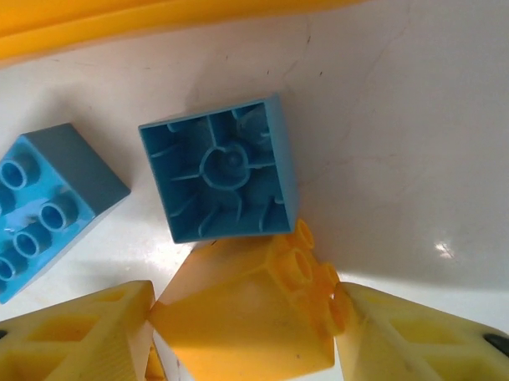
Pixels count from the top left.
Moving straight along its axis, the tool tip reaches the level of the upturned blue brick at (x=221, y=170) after 0.4 inches.
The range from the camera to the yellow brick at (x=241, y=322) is 3.1 inches.
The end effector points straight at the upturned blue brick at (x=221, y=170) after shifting 0.3 inches left and 1.4 inches up.
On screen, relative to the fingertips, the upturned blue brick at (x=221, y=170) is higher.
